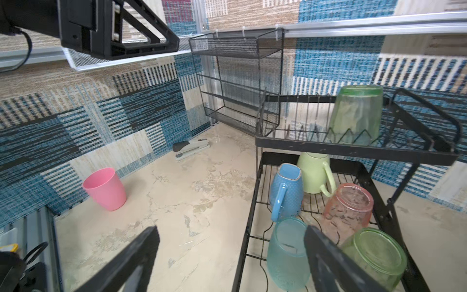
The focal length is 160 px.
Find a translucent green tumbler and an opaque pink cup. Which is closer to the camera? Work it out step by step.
Translucent green tumbler: pixel (376, 254), depth: about 25.3 cm
Opaque pink cup: pixel (104, 188), depth: about 45.0 cm
Depths: 25.3 < 45.0
Closer to the camera: translucent green tumbler
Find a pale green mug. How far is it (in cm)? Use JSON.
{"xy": [313, 174], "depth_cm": 42.5}
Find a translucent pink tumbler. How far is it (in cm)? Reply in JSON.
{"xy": [348, 210], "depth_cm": 32.0}
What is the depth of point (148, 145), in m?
0.726
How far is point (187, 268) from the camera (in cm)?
36.1
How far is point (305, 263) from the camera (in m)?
0.248
